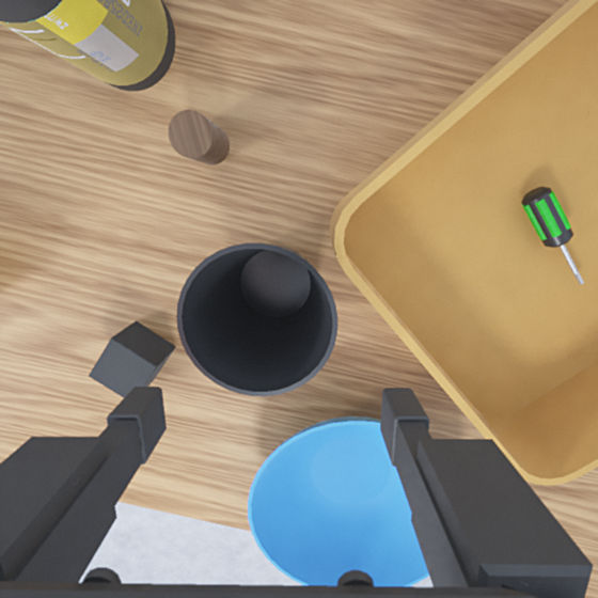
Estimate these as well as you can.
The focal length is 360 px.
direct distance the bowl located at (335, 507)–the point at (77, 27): 40.8 centimetres.
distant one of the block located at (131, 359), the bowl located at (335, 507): The bowl.
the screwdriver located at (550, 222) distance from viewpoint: 25.5 centimetres.
